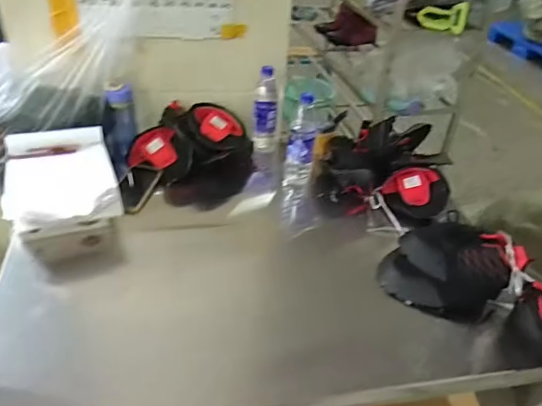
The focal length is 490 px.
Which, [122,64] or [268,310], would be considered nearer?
[122,64]

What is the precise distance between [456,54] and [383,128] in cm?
47.7

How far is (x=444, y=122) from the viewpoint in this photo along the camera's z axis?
65.29 inches

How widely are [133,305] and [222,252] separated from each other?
32.4 centimetres

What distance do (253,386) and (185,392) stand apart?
0.712 feet

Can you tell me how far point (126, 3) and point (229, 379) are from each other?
1121 mm

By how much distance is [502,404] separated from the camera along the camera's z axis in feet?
5.484

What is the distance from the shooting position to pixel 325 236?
137.8cm

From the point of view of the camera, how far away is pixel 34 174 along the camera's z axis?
3.354 feet

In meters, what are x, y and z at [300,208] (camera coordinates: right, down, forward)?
(0.075, 0.015, 1.228)

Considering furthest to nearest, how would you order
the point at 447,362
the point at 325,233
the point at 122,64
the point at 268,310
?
1. the point at 268,310
2. the point at 325,233
3. the point at 122,64
4. the point at 447,362

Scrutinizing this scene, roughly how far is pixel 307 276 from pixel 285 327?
191 mm

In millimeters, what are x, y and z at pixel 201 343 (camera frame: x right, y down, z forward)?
(-223, 452, 1557)

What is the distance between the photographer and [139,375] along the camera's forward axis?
1.530 meters

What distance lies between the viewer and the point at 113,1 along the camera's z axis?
1097 mm

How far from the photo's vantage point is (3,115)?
1050mm

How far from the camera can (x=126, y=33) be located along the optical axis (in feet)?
3.723

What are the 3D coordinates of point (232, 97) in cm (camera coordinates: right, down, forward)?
(-10.0, -27.1, 126.7)

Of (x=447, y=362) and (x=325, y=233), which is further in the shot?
(x=325, y=233)

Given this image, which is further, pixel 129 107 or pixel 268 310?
pixel 268 310

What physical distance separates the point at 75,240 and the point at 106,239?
0.229ft

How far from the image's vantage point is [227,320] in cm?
154.1

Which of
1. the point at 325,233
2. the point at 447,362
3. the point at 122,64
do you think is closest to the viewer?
the point at 447,362
